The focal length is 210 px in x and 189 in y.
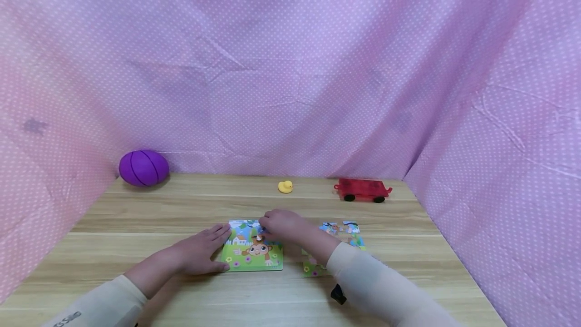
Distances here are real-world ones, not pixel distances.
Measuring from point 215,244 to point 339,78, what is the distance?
0.534 m

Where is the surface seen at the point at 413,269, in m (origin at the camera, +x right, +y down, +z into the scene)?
(0.297, 0.292, 0.523)

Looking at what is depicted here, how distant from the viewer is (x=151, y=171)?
23.59 inches

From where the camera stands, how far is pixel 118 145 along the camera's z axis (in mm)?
637

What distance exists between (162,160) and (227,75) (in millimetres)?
344

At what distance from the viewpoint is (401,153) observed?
72.2 centimetres

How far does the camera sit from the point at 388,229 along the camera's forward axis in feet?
2.020

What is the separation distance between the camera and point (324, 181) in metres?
0.761

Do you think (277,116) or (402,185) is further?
(402,185)

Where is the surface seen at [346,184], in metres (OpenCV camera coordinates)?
(0.177, 0.077, 0.710)

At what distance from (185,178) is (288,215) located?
0.423 metres

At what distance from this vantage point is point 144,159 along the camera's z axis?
59.2 cm

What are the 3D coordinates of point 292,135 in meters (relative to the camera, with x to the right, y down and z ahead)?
(-0.001, -0.096, 0.631)

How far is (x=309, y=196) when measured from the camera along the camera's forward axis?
692 millimetres

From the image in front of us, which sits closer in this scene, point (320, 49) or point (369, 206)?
point (320, 49)

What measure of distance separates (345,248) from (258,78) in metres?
0.509

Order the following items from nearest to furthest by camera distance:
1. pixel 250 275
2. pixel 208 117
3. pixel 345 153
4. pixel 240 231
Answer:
pixel 250 275 → pixel 240 231 → pixel 208 117 → pixel 345 153

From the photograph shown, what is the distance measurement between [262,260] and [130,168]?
452 millimetres

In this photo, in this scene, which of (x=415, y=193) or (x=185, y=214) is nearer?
(x=185, y=214)

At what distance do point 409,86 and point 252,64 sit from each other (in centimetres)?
41.9

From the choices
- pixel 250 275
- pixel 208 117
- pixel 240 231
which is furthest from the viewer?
pixel 208 117

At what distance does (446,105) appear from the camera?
0.631 meters

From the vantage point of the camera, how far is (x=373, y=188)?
70.1 centimetres
